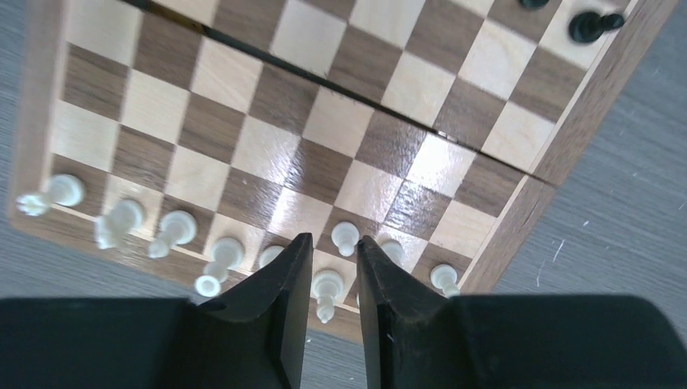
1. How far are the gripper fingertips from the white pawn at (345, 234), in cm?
The white pawn at (345, 234) is 5.6 cm away.
